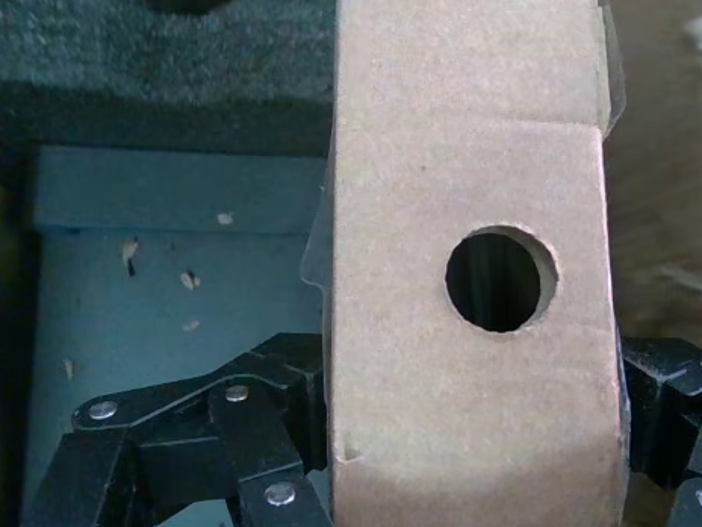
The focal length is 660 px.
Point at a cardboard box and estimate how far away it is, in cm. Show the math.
Position in the image: (477, 412)
Endpoints: (335, 255), (607, 255)
Apparent span = 607 - 335 = 272 px
True span ≈ 4.9 cm
Distance from the camera = focal length * true span / apparent span = 660 * 4.9 / 272 = 11.9 cm
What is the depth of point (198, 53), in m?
0.263
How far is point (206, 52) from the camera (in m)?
0.264
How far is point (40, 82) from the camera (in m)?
0.252
